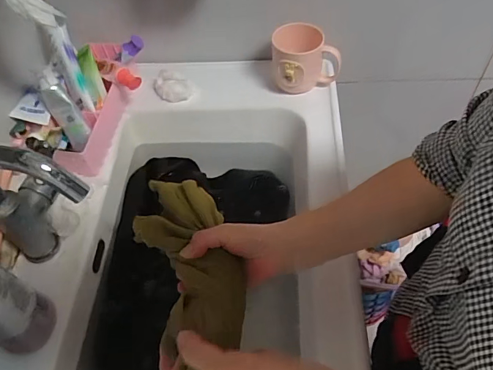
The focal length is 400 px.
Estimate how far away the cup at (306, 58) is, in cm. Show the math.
Edge pixels: (300, 22), (300, 94)
Actual size ≈ 12.0 cm
Size in the image = 94 - 22 = 72 px
Distance from the camera = focal length × actual size / size in the image = 400 × 12.0 / 72 = 66.7 cm
